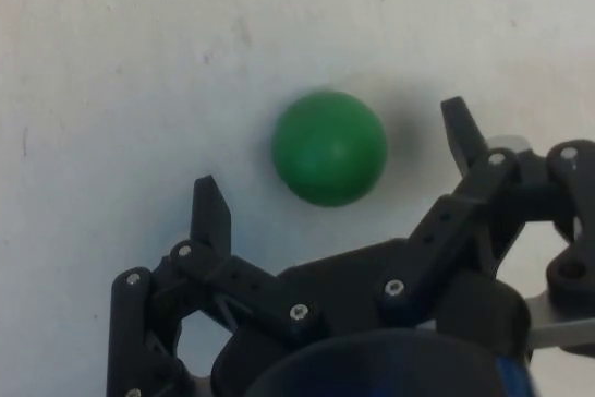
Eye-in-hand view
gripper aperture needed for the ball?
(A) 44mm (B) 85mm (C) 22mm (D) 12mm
A

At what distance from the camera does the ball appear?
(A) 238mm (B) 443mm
A

